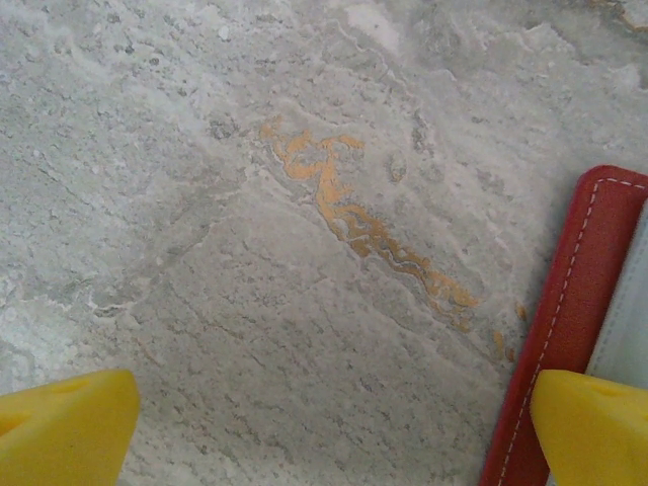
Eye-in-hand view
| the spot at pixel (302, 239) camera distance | 10 cm |
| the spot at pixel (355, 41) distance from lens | 10 cm |
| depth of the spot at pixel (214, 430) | 11 cm |
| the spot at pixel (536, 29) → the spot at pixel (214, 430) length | 13 cm |
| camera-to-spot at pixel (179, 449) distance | 11 cm |
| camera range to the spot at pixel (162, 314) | 11 cm |
